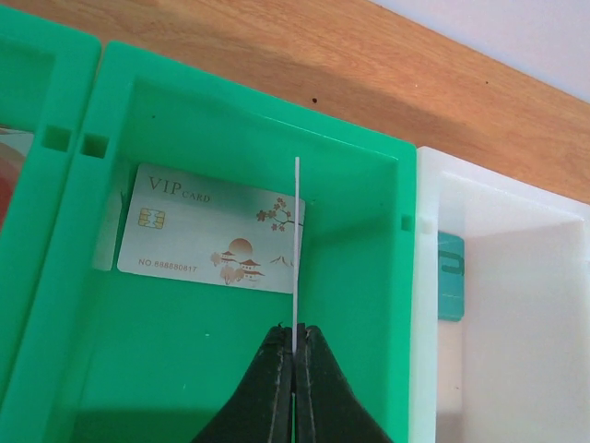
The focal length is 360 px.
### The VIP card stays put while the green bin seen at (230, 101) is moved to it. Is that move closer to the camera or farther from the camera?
farther

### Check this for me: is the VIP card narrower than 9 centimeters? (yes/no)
yes

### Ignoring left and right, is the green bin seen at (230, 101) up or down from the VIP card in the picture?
up

